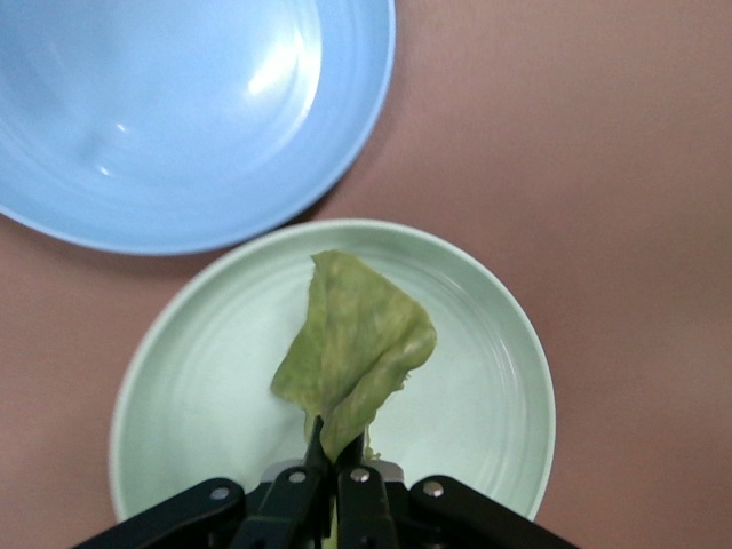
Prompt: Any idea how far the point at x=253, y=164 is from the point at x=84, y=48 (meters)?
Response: My estimate is 0.08 meters.

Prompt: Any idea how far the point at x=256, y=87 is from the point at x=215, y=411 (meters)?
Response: My estimate is 0.15 meters.

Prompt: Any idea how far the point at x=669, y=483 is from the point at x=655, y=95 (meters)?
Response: My estimate is 0.22 meters.

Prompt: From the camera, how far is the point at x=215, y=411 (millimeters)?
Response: The camera is 200 millimeters from the point at x=215, y=411.

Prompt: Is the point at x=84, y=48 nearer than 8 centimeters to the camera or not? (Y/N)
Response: N

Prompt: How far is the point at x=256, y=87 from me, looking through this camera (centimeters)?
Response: 20 centimeters from the camera.

